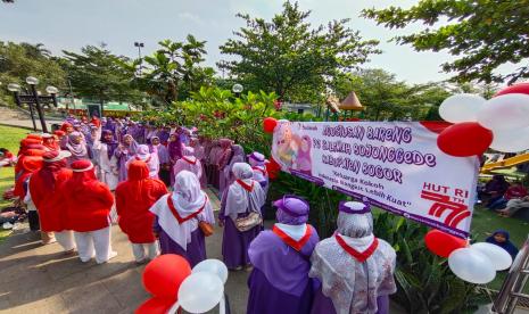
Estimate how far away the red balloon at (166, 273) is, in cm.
155.8
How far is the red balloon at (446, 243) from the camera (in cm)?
205.5
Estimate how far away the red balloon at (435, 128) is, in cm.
242.0
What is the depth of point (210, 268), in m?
1.742
